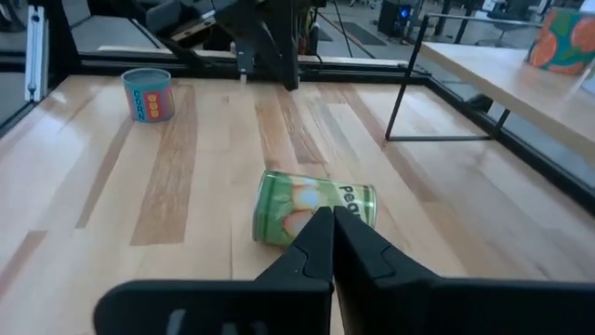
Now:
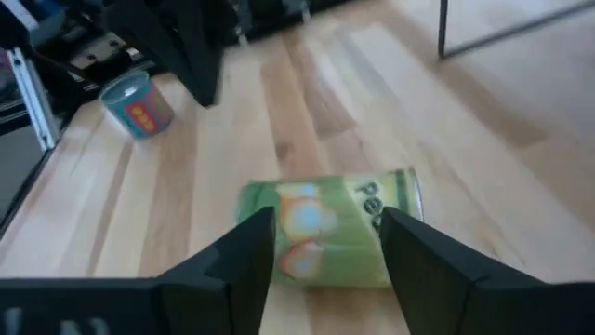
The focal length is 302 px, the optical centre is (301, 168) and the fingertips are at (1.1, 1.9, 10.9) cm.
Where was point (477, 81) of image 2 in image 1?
[406, 160]
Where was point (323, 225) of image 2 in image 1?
[318, 202]
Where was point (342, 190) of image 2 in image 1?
[331, 186]
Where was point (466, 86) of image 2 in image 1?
[399, 161]
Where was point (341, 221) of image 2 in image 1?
[328, 203]
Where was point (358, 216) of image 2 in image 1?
[338, 202]
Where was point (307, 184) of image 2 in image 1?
[308, 178]
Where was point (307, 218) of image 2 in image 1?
[309, 196]
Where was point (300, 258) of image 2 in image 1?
[296, 219]
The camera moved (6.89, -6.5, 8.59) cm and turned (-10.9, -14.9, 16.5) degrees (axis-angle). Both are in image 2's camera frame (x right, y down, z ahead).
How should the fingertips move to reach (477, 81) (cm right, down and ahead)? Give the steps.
Same point in image 1: (406, 160)
Lens distortion: small
Corrected for the turn = (406, 160) rotated by (10.9, 14.9, -16.5) degrees = (493, 49)
Parallax in y = 49 - 81 = -32 px
Pixels from centre = 49 - 168 = -119 px
Depth = (focal length · move down - pixels from centre · move ahead) / parallax = (302 · (-6.5) - (-119) · 8.59) / (-32) = (-1963 - (-1022.21)) / (-32) = -940.79 / (-32) = 29.4 cm
Right of the camera ≈ 17.3 cm
Down from the camera ≈ -8.6 cm
From the fingertips = (right, down, depth) - fingertips = (17.3, -8.6, 29.4) - (1.1, 1.9, 10.9) = (16.2, -10.5, 18.5) cm
Would the fingertips close on that exact spot? no
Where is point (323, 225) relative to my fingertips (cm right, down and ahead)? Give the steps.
Same point in image 1: (318, 202)
Lens distortion: small
Corrected for the turn = (318, 202) rotated by (10.9, 14.9, -16.5) degrees = (400, 127)
Parallax in y = 127 - 225 = -98 px
Pixels from centre = 127 - 168 = -41 px
Depth = (focal length · move down - pixels from centre · move ahead) / parallax = (302 · (-6.5) - (-41) · 8.59) / (-98) = (-1963 - (-352.19)) / (-98) = -1610.81 / (-98) = 16.4 cm
Right of the camera = (x - centre x) · depth / focal length = (323 - 301) · 16.4 / 302 = 1.2 cm
Down from the camera = (y - centre y) · depth / focal length = (225 - 168) · 16.4 / 302 = 3.1 cm
From the fingertips = (right, down, depth) - fingertips = (1.2, 3.1, 16.4) - (1.1, 1.9, 10.9) = (0.1, 1.2, 5.5) cm
Would the fingertips close on that exact spot? no
